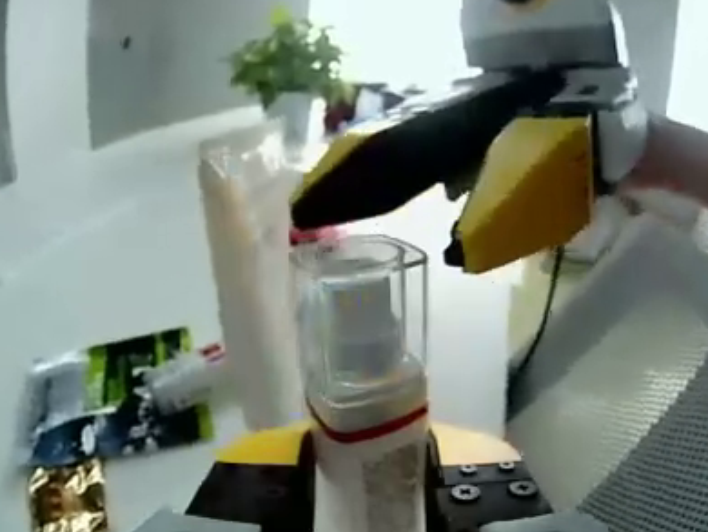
[request] Nearer to camera: the cream tube at pixel (253, 280), or the surface at (202, 11)?
[reply] cream tube at pixel (253, 280)
[request] From the camera's point of view, which is nearer: the surface at (558, 391) or the surface at (672, 380)?
[reply] surface at (672, 380)
[request] What's the distance to the surface at (583, 371) from the camera position, in millimeters? Just the number.
[reply] 237
